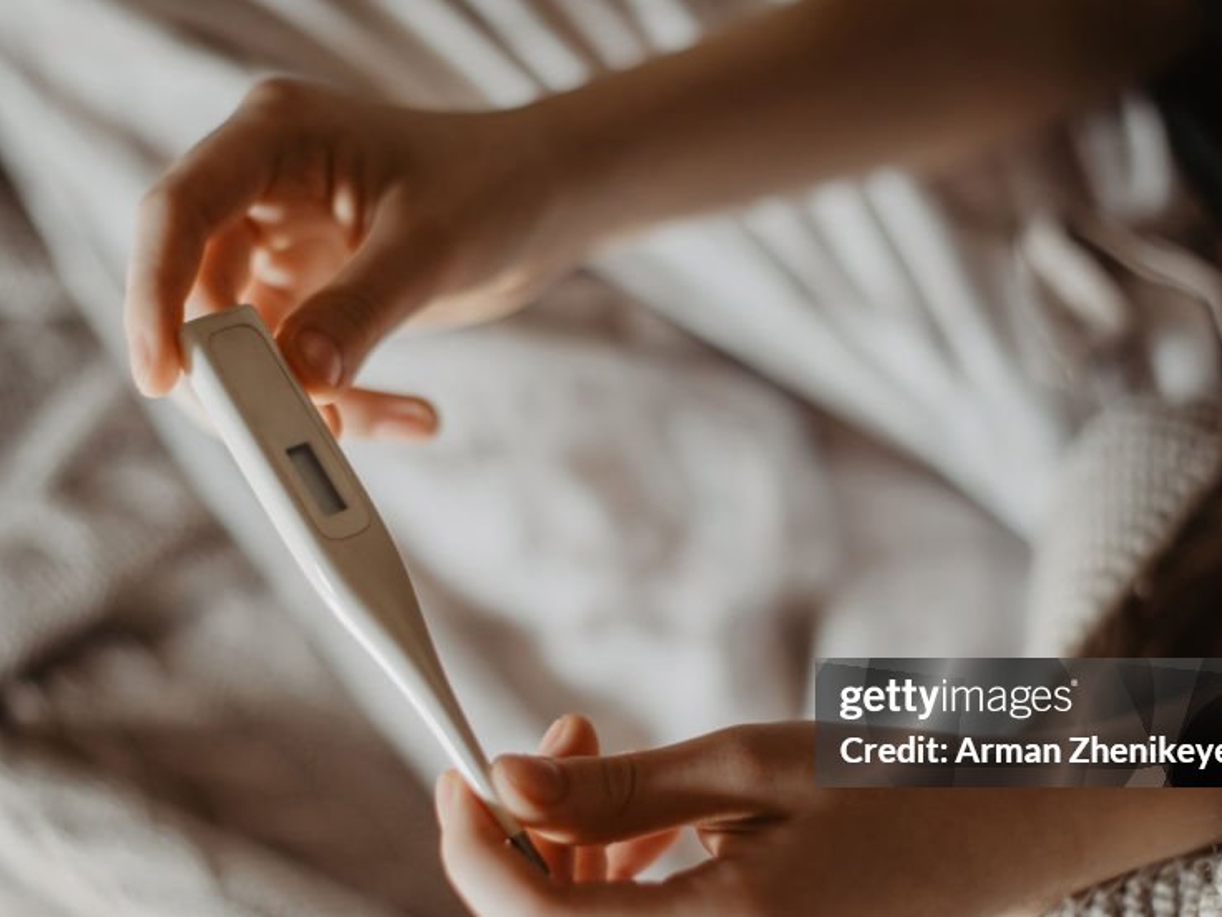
Check if the white thermometer at (331, 525) is closer to camera than the spot at pixel (261, 118). (Y/N) Answer: Y
How far does the spot at pixel (371, 853) lie from the point of view of this shot in centimetres? Just the number. Answer: 44.7
What's the depth to the spot at pixel (1206, 587) in centimetres? Just the number. Answer: 40.4
For the log: distance between the white thermometer at (331, 525) and the spot at pixel (1206, 587) in centimetres? Just the number. Answer: 19.9
How far off is the spot at pixel (1043, 916) from whoever took this picture in centimetres? Just the number. Answer: 36.6
